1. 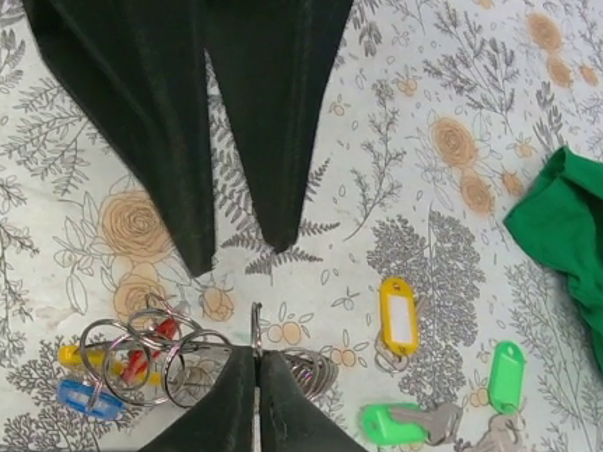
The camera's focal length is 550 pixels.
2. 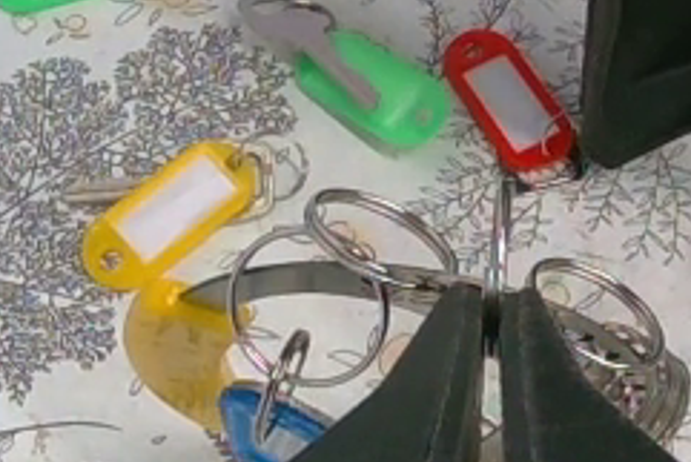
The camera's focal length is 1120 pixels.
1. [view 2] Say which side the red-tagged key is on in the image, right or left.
Right.
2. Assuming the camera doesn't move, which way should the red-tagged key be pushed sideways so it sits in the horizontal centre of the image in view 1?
Right.
